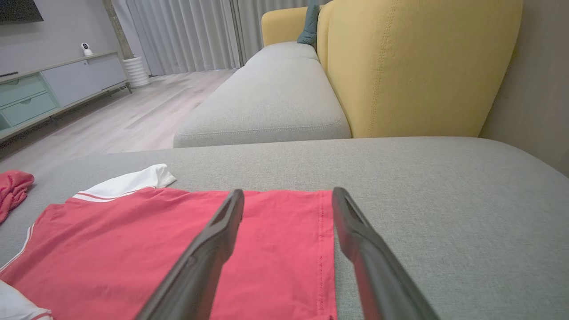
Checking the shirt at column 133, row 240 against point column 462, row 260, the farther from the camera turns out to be the shirt at column 133, row 240.
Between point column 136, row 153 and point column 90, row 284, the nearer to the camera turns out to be point column 90, row 284.
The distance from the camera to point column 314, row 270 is 21.7 centimetres.
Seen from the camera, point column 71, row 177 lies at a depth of 44.3 centimetres.
